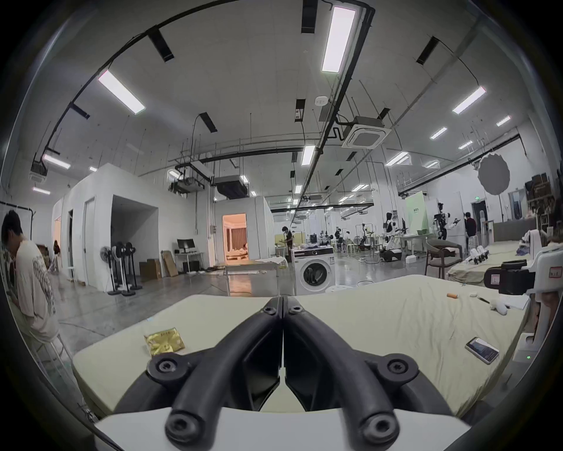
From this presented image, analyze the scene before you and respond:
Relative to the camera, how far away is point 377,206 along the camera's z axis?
7012 mm

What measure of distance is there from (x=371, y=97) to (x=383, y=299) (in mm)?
6273

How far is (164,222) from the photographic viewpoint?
194.93 inches

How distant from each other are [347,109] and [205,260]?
8014 mm

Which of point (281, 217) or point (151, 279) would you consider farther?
point (281, 217)

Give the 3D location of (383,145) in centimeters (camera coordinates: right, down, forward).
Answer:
(533.8, -421.2, 699.6)

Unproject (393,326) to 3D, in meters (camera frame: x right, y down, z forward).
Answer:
(0.495, 0.448, 0.543)

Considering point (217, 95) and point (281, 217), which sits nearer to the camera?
point (217, 95)

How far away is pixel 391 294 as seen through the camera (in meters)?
0.894

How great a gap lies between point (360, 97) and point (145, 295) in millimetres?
8139

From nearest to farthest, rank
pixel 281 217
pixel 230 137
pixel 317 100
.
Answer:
pixel 317 100, pixel 230 137, pixel 281 217

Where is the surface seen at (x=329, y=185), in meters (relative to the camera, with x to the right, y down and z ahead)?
(2.835, -2.409, 9.453)

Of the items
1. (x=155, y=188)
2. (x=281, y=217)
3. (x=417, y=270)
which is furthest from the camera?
(x=281, y=217)

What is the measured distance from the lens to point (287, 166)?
30.558 ft

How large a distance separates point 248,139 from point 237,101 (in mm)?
2202

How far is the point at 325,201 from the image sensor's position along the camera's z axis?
9030 mm

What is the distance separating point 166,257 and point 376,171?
373.62 inches

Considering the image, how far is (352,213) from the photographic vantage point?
8605 mm

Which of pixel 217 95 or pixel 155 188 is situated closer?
pixel 217 95

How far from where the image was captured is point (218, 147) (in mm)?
6481

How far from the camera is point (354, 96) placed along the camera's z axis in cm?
409.1

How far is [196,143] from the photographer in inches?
236.15

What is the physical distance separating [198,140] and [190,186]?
203.8cm
